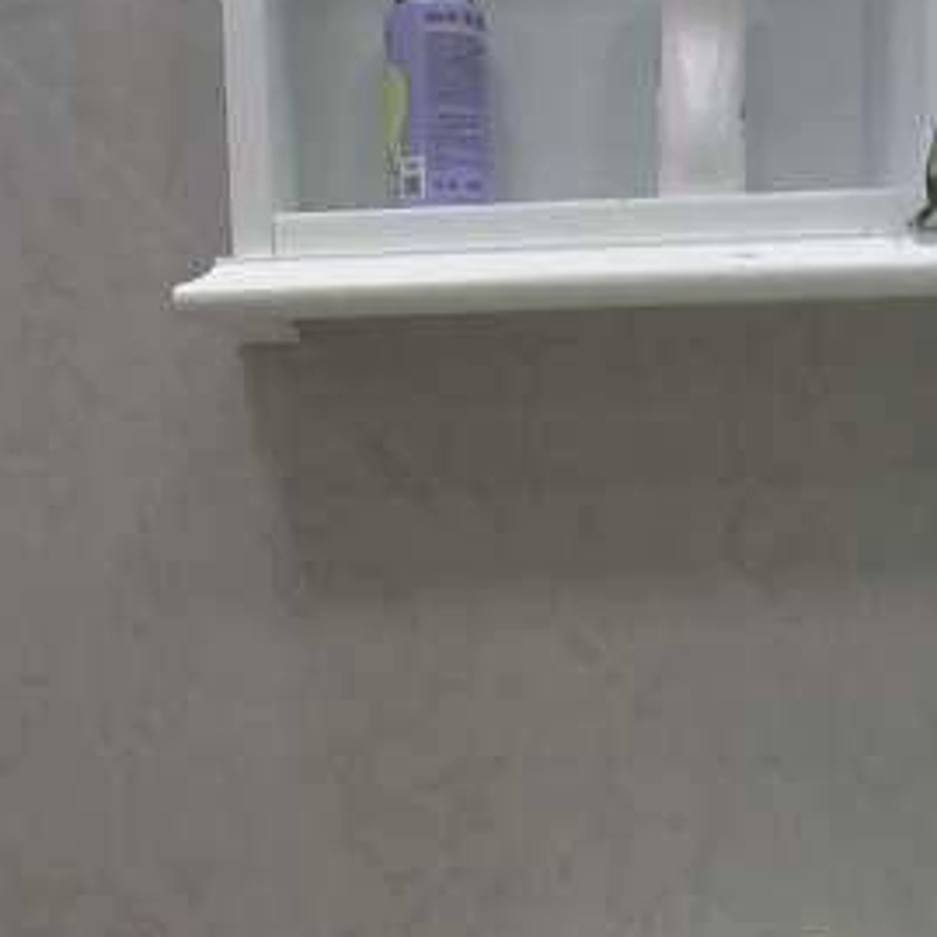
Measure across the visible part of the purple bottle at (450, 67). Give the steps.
Actual size ≈ 4.1 cm
Edge pixels: (388, 67), (485, 67)
Apparent size = 485 - 388 = 97 px
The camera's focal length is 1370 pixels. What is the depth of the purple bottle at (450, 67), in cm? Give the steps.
Distance = focal length × actual size / apparent size = 1370 × 4.1 / 97 = 57.9 cm
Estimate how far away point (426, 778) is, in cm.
67.2
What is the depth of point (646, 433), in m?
0.641
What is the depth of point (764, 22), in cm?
62.3
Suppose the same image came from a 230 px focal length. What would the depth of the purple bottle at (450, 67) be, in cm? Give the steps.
Distance = focal length × actual size / apparent size = 230 × 4.1 / 97 = 9.7 cm
